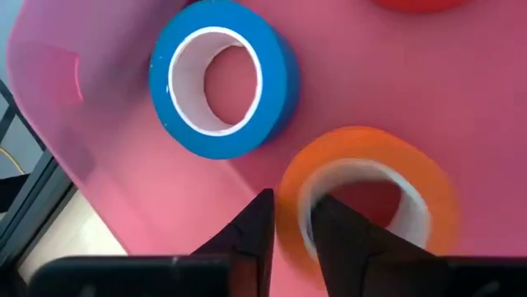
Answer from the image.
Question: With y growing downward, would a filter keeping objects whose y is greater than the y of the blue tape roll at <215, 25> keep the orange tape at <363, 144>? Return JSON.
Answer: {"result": "yes"}

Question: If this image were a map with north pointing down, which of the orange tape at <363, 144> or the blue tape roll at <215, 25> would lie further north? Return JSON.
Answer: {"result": "the orange tape"}

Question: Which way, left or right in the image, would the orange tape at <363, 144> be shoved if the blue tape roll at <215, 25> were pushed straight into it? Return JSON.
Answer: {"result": "right"}

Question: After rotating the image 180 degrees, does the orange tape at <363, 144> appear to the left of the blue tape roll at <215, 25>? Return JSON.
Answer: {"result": "yes"}

